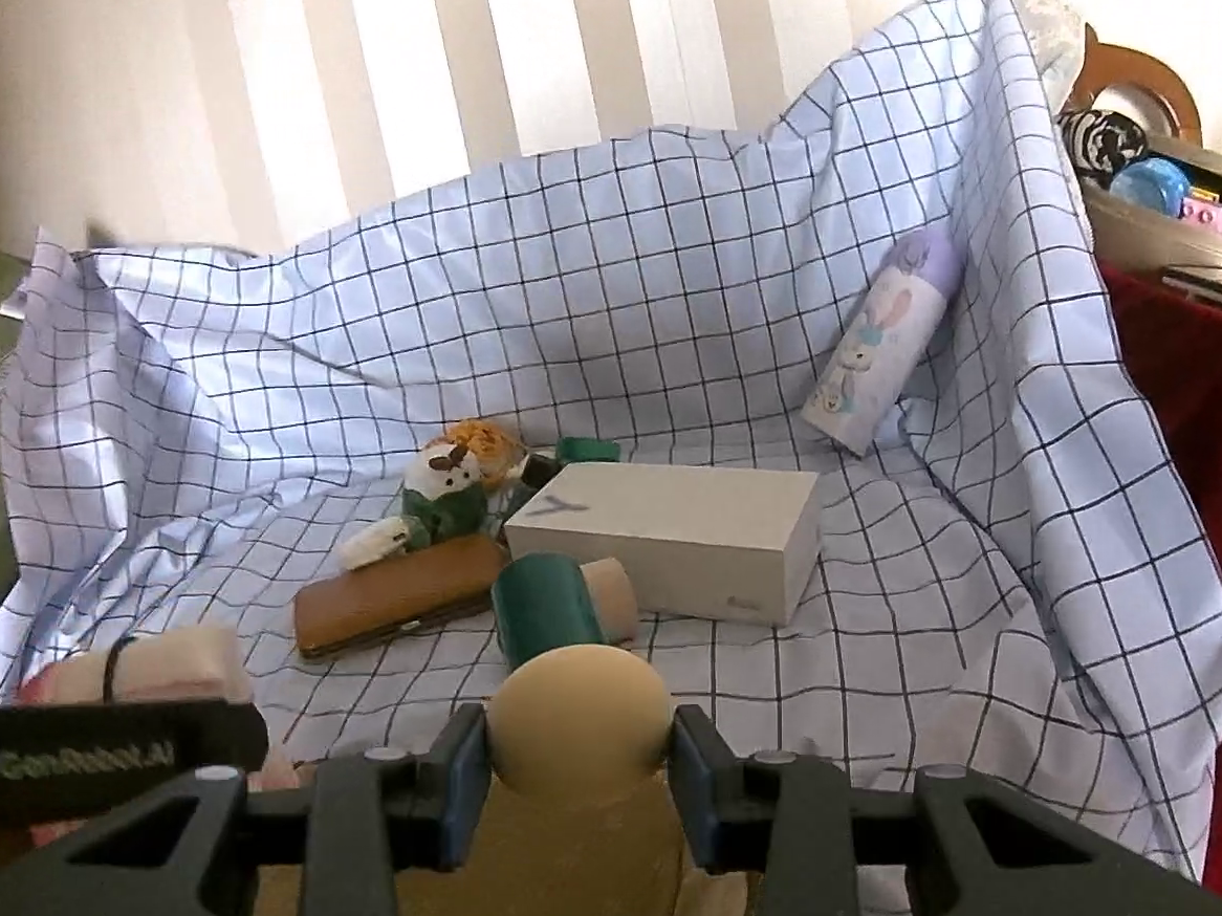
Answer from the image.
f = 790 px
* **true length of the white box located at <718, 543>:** 19.2 centimetres
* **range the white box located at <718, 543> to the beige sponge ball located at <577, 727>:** 30.4 centimetres
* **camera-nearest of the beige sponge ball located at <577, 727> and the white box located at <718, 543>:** The beige sponge ball
